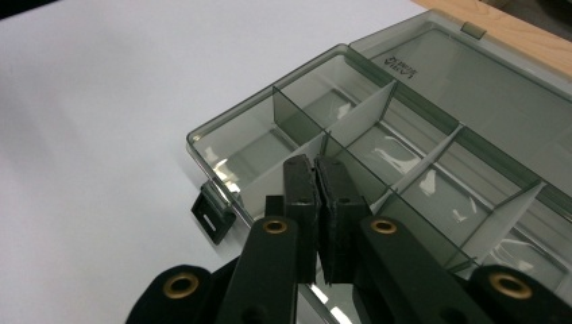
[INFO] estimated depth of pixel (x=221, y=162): 202 millimetres
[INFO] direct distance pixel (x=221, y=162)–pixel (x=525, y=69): 258 millimetres
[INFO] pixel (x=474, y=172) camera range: 195 millimetres
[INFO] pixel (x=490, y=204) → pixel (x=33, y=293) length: 274 millimetres
